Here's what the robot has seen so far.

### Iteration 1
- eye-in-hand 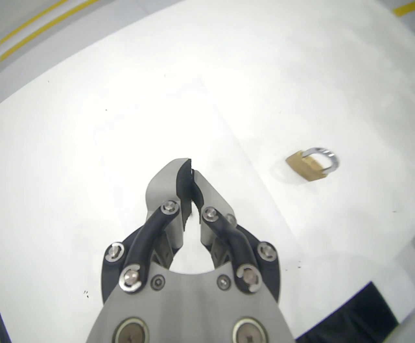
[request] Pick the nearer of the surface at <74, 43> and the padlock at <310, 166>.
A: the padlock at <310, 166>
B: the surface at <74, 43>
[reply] A
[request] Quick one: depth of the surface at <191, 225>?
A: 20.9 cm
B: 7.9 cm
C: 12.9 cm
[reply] A
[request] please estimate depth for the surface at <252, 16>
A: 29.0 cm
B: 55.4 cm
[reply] A

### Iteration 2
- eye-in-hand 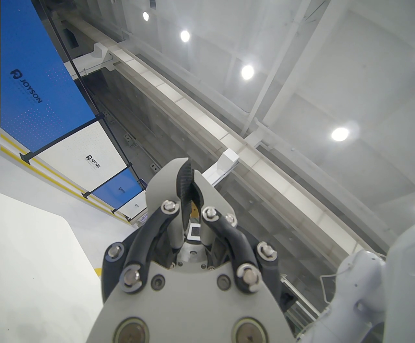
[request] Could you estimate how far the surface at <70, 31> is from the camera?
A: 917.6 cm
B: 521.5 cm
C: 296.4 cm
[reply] A
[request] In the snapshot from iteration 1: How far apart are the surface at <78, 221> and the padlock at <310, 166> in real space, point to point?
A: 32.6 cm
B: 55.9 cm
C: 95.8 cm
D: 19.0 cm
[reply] A
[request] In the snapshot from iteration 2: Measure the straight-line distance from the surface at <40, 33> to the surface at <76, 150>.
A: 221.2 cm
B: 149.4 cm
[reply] B
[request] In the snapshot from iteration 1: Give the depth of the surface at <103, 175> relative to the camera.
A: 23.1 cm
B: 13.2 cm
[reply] A
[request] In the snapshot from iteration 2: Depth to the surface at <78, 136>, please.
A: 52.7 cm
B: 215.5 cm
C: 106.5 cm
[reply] B
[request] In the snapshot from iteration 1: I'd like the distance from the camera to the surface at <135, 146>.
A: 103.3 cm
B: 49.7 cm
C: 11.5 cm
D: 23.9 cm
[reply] D
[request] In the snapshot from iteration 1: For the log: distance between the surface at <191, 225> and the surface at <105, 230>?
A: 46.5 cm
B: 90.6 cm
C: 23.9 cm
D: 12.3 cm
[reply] D
